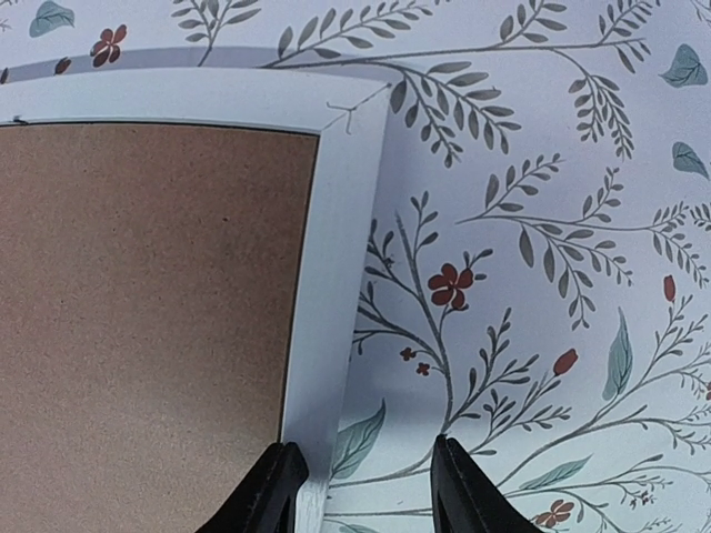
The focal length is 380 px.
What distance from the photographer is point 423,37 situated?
98 millimetres

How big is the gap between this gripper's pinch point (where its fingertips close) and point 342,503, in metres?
0.037

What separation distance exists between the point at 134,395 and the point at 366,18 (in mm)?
135

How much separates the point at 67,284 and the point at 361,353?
9.6 cm

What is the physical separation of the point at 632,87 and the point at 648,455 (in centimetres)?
14.3

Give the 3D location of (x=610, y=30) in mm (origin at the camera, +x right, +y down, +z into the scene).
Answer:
(89, -82, 95)

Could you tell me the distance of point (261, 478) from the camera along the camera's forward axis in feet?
0.240

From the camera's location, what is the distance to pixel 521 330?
10.6 cm

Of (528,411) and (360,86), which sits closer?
(360,86)

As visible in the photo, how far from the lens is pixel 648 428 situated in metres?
0.109

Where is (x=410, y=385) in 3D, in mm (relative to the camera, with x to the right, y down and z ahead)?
(16, 36, 108)

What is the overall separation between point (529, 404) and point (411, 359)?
44 mm

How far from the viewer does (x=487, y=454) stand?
110 millimetres

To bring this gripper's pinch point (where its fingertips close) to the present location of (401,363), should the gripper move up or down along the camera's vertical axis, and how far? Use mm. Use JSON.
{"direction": "up", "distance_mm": 24}

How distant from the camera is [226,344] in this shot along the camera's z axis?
9.7cm

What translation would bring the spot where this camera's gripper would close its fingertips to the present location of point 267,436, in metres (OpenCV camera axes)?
(-0.028, -0.002, 0.007)

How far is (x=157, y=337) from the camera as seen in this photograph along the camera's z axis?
97 mm

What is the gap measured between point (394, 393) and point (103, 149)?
0.114 metres

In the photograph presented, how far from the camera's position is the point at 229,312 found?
96 millimetres

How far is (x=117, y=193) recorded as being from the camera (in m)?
0.093

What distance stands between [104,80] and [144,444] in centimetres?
11.5

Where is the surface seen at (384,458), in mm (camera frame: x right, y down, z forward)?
(9, 62, 111)

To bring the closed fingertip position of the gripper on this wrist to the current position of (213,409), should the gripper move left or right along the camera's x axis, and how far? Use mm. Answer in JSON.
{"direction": "left", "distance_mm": 43}
